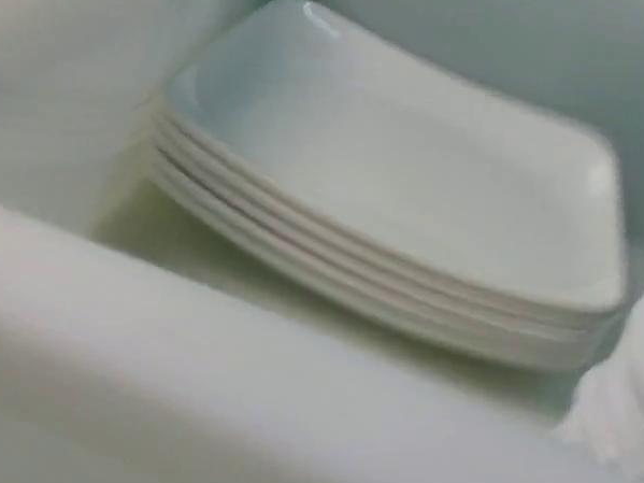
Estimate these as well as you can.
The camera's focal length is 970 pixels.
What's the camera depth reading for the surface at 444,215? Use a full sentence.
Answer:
The surface at 444,215 sits 47.4 centimetres from the camera.
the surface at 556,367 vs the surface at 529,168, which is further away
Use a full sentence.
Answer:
Of the surface at 556,367 and the surface at 529,168, the one farther from the camera is the surface at 529,168.
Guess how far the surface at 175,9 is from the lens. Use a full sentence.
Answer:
The surface at 175,9 lies at roughly 43.1 centimetres from the camera.
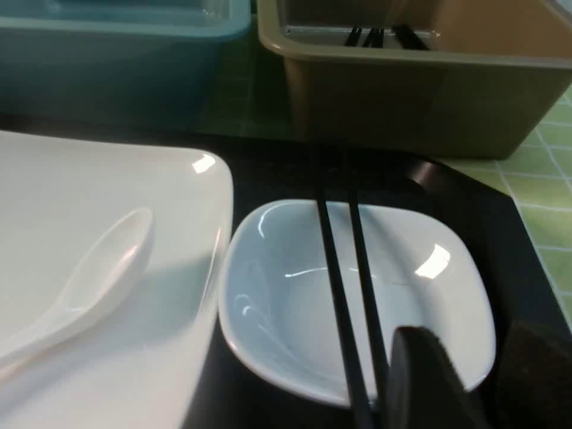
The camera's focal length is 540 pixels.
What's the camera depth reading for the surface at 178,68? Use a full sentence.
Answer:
The surface at 178,68 sits 36.5 centimetres from the camera.
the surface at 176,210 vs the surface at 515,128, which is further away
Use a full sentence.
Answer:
Of the surface at 176,210 and the surface at 515,128, the one farther from the camera is the surface at 515,128.
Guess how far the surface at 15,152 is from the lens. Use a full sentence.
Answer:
The surface at 15,152 lies at roughly 35.3 centimetres from the camera.
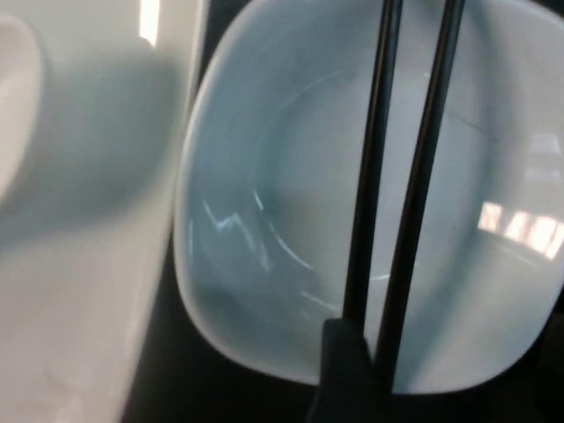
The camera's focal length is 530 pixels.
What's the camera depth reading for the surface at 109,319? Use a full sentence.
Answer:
The surface at 109,319 sits 19.1 centimetres from the camera.
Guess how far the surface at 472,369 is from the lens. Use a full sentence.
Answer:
The surface at 472,369 lies at roughly 19.1 centimetres from the camera.
